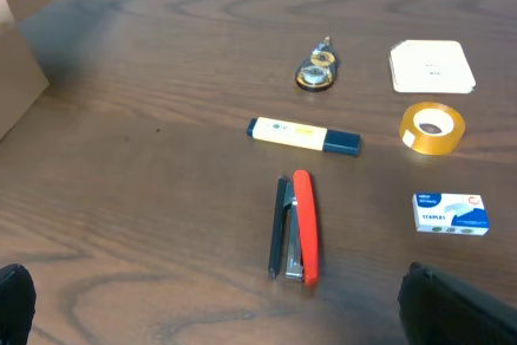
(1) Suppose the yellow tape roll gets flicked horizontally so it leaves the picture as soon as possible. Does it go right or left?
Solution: right
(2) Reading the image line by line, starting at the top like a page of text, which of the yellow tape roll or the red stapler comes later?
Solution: the red stapler
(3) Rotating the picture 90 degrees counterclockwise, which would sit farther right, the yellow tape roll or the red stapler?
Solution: the red stapler
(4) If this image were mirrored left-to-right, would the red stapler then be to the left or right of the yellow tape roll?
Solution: right
